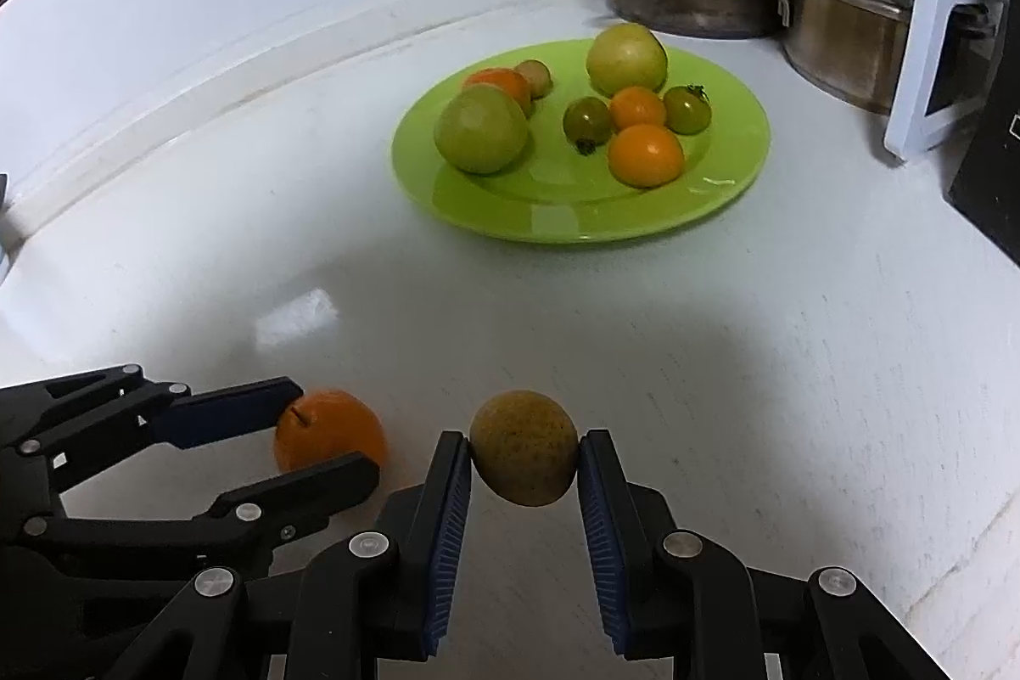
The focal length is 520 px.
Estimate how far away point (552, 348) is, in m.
0.21
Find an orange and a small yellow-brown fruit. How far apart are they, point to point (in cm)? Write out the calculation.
Orange: at (645, 155), depth ≈ 24.2 cm
Small yellow-brown fruit: at (523, 439), depth ≈ 11.2 cm
Gap across the image ≈ 11.7 cm
Depth gap = 24.2 − 11.2 = 13.0 cm
Distance = √(gap across the image² + depth gap²) = √(11.7² + 13.0²) = 17.5 cm
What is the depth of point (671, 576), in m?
0.07
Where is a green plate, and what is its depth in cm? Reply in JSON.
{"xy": [556, 197], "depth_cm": 26.4}
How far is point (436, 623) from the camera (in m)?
0.07
